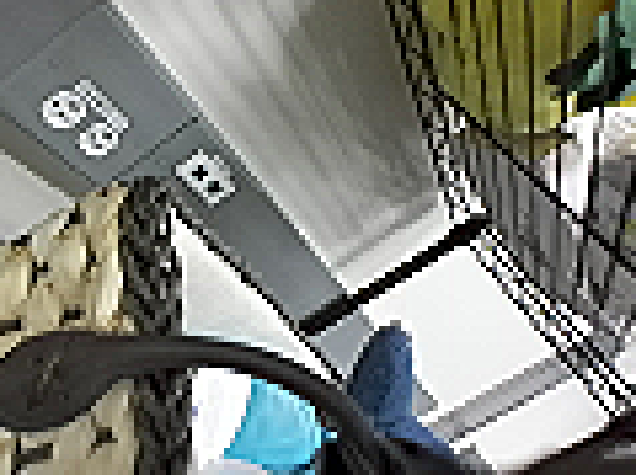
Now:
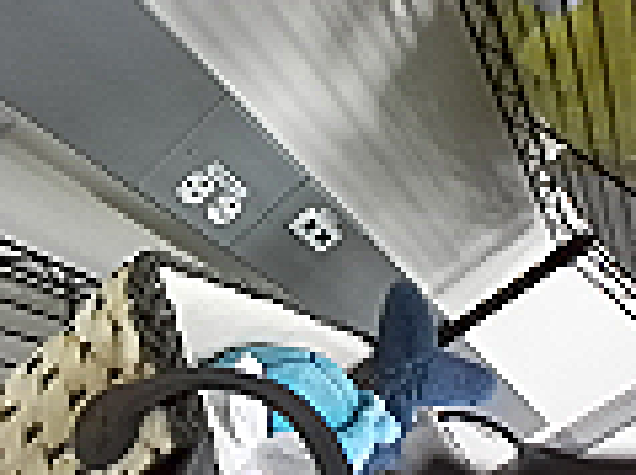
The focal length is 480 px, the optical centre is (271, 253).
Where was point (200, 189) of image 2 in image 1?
[69, 112]
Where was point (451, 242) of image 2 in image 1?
[355, 213]
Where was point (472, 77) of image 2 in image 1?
[382, 33]
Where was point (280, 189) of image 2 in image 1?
[167, 126]
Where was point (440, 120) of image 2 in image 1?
[349, 77]
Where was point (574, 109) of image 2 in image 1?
[472, 71]
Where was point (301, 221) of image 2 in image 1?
[190, 166]
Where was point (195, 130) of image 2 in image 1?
[61, 38]
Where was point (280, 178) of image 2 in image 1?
[167, 113]
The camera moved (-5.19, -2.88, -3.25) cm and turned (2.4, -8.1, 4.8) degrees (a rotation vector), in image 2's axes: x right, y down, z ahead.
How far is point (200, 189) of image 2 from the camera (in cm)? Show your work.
In image 1: (69, 112)
Lens distortion: small
With the camera's turn undone = (69, 112) rotated by (-2.4, 8.1, -4.8) degrees = (137, 153)
Parallax in x = 137 - 200 = -63 px
Pixels from centre = 137 - 271 = -134 px
Depth = (focal length * move right - pixels from centre * move ahead) / parallax = (480 * (-5.19) - (-134) * (-3.25)) / (-63) = (-2491.2 - 435.5) / (-63) = -2926.7 / (-63) = 46.5 cm
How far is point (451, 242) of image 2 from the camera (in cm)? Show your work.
In image 1: (355, 213)
Lens distortion: small
With the camera's turn undone = (355, 213) rotated by (-2.4, 8.1, -4.8) degrees = (424, 222)
Parallax in x = 424 - 451 = -27 px
Pixels from centre = 424 - 271 = 153 px
Depth = (focal length * move right - pixels from centre * move ahead) / parallax = (480 * (-5.19) - 153 * (-3.25)) / (-27) = (-2491.2 - (-497.25)) / (-27) = -1993.95 / (-27) = 73.9 cm
